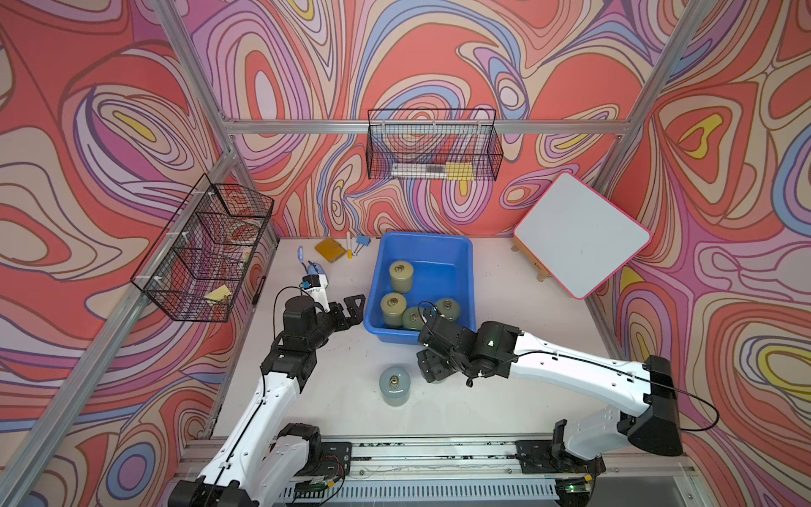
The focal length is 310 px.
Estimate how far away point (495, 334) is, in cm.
50.5
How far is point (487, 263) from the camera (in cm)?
114.4
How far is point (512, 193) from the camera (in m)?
1.118
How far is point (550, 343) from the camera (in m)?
0.483
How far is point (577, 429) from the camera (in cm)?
61.1
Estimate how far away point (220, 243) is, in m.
0.837
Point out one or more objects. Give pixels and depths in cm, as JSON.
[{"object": "white board pink frame", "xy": [581, 244], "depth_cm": 97.8}, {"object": "blue binder clip", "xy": [361, 241], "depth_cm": 120.9}, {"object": "yellow sponge in basket", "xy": [223, 292], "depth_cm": 72.7}, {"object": "clear tube in basket", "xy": [420, 171], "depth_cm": 83.6}, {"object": "wooden easel stand", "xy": [518, 244], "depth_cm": 113.2}, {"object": "yellow square pad", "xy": [330, 249], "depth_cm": 118.0}]
